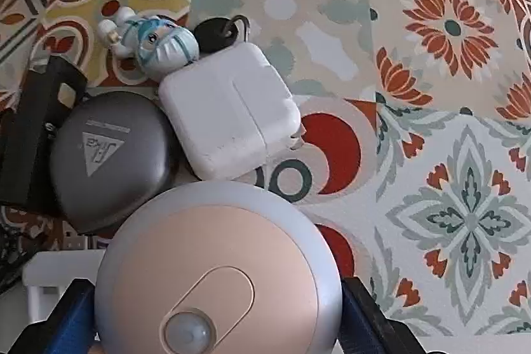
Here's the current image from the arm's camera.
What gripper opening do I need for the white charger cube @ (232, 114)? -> ~44 millimetres
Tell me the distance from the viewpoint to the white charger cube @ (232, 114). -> ~139 millimetres
